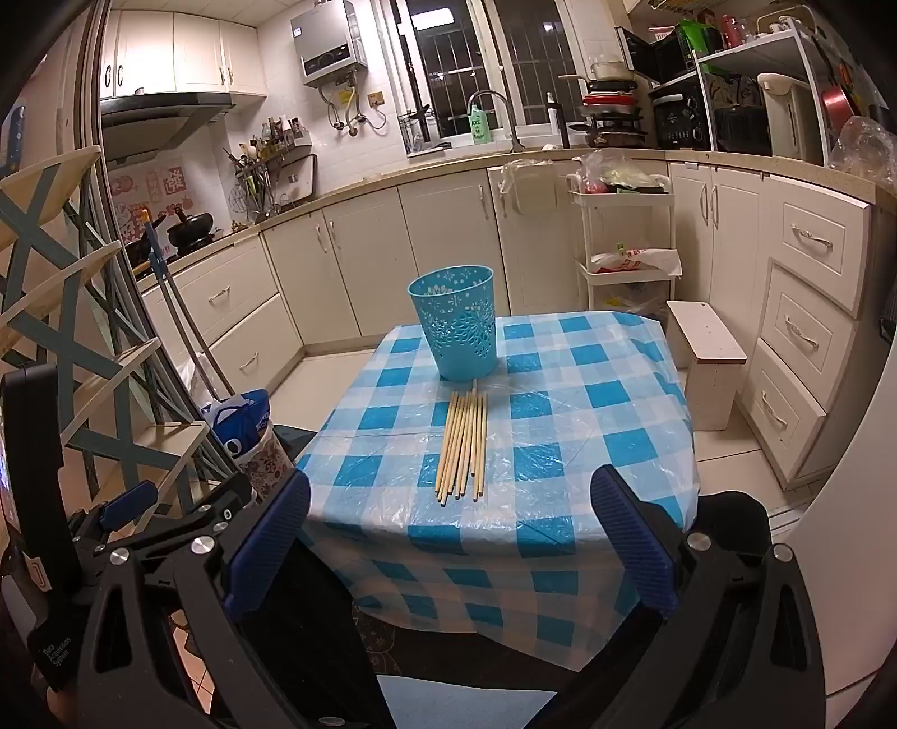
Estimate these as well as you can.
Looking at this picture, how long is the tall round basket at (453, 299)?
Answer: The physical length of the tall round basket at (453, 299) comes to roughly 20 cm.
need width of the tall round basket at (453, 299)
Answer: The true width of the tall round basket at (453, 299) is 11 cm.
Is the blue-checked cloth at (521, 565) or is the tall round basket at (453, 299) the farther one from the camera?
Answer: Between the tall round basket at (453, 299) and the blue-checked cloth at (521, 565), the one that lies farther from the camera is the tall round basket.
